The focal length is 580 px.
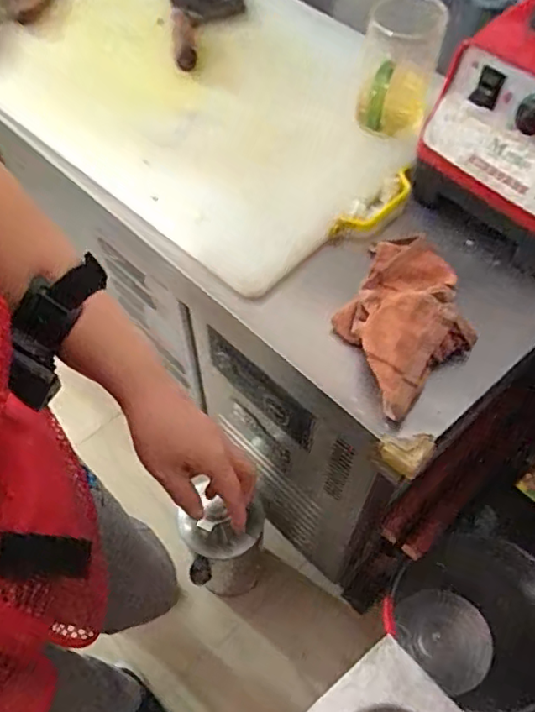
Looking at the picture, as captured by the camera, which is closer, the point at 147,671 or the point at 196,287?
the point at 196,287

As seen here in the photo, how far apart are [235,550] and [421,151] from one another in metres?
0.635

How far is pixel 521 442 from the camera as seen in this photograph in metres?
0.928

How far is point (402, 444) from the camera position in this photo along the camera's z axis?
21.37 inches

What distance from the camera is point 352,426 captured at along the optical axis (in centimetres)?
57.6

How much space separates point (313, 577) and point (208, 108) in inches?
34.25

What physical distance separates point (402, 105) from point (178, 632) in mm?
987

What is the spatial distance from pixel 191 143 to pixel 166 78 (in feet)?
0.341

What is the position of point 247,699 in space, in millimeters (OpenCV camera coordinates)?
(-39, 691, 1042)

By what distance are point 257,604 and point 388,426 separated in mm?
765

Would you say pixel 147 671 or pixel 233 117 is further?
pixel 147 671

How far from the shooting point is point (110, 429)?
1.221 m

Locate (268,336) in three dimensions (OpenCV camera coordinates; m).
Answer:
(0.000, -0.013, 0.617)

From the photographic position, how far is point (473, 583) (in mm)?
1034

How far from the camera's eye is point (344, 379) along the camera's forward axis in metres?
0.586

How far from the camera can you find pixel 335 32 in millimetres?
860

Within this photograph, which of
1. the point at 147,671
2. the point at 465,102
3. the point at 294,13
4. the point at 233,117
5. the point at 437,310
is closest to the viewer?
the point at 437,310

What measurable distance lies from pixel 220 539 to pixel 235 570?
0.947 feet

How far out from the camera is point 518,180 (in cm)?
62.5

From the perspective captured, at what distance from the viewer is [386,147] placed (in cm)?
75.9

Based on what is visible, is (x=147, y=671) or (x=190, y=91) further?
(x=147, y=671)

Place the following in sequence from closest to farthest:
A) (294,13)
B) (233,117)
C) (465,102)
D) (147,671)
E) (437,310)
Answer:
1. (437,310)
2. (465,102)
3. (233,117)
4. (294,13)
5. (147,671)

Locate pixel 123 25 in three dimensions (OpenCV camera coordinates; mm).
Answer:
(-186, -401, 843)
